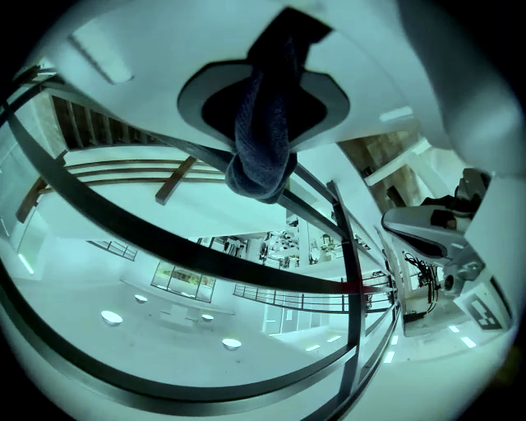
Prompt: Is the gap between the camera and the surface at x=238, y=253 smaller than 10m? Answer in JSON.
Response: {"estimate": true}

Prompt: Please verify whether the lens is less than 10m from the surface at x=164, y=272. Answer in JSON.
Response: {"estimate": true}

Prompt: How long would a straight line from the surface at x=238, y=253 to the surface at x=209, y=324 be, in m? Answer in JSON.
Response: {"estimate_m": 4.41}

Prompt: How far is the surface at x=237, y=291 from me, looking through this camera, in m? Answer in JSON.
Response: {"estimate_m": 6.57}

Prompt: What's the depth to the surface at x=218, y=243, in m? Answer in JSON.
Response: {"estimate_m": 7.92}

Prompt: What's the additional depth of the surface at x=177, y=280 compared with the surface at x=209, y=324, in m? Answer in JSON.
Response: {"estimate_m": 0.81}

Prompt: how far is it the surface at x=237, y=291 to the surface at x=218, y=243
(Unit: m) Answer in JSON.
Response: {"estimate_m": 3.29}

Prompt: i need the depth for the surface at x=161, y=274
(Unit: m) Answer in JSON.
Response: {"estimate_m": 5.27}

